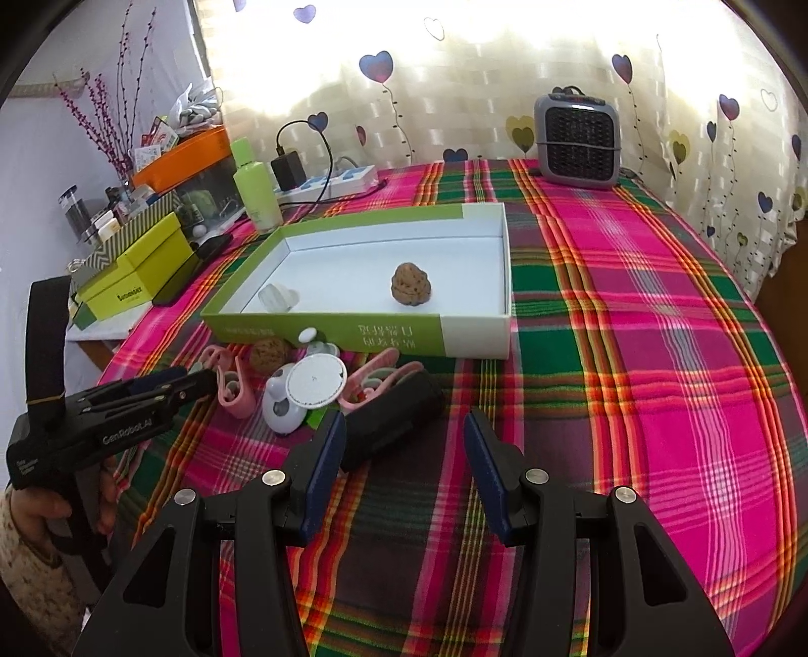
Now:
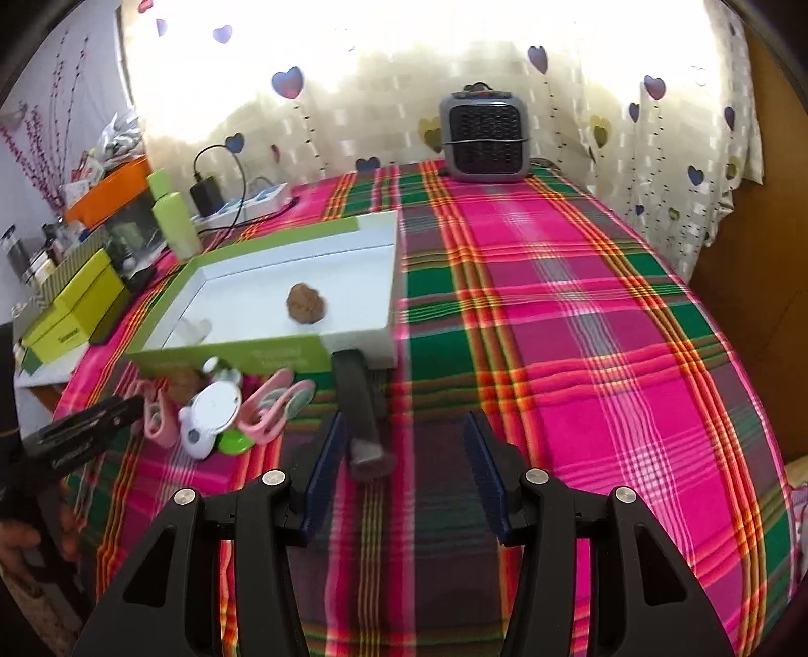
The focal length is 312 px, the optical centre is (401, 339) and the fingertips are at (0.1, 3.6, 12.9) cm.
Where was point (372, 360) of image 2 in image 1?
[487, 349]
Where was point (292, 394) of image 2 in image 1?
[401, 375]
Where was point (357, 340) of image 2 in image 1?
[475, 327]
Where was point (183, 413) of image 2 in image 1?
[270, 383]
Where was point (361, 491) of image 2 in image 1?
[469, 482]
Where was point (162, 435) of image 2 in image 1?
[239, 404]
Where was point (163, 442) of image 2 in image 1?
[237, 412]
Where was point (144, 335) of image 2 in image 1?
[220, 300]
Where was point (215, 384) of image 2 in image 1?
[314, 357]
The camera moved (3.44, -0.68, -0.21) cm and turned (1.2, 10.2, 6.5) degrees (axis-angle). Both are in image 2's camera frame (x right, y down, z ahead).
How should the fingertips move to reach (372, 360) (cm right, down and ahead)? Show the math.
In image 1: (487, 349)
Lens distortion: small
Without the rotation = (487, 349) rotated by (-1.2, -10.2, -6.5) degrees = (431, 349)
Disparity in x = 431 − 372 = 59 px
Pixels from centre = 431 − 401 = 30 px
Depth = (focal length × move right − pixels from centre × move ahead) ÷ disparity = (312 × 3.44 − 30 × (-0.21)) ÷ 59 = (1073.28 − (-6.3)) ÷ 59 = 1079.58 ÷ 59 = 18.3 cm
Right of the camera = (x − centre x) × depth ÷ focal length = (372 − 401) × 18.3 ÷ 312 = -1.7 cm
Down from the camera = (y − centre y) × depth ÷ focal length = (360 − 339) × 18.3 ÷ 312 = 1.2 cm
From the fingertips = (right, down, depth) − fingertips = (-1.7, 1.2, 18.3) − (0.1, 3.6, 12.9) = (-1.8, -2.4, 5.4) cm
Between the fingers? no
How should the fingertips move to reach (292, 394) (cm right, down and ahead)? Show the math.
In image 1: (401, 375)
Lens distortion: too large to triangulate
Depth ≈ 16.5 cm
Right of the camera ≈ -6.1 cm
Down from the camera ≈ 3.1 cm
From the fingertips = (right, down, depth) − fingertips = (-6.1, 3.1, 16.5) − (0.1, 3.6, 12.9) = (-6.2, -0.5, 3.6) cm
Between the fingers? no
